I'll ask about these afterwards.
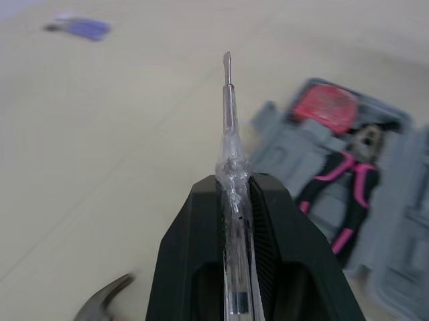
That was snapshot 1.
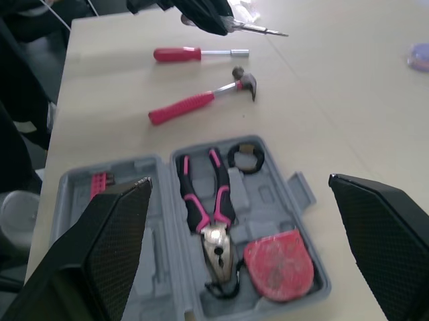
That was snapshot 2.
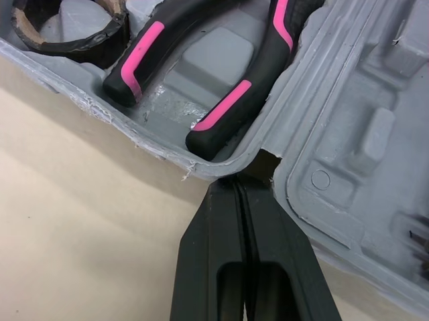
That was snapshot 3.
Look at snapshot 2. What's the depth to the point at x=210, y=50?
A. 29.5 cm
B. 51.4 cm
B.
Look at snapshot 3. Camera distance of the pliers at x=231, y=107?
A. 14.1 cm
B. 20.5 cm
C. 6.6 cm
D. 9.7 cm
D.
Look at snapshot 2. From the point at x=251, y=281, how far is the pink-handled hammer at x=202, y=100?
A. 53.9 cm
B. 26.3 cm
B.
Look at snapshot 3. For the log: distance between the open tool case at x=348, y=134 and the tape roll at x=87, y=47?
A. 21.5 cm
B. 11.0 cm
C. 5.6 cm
B.
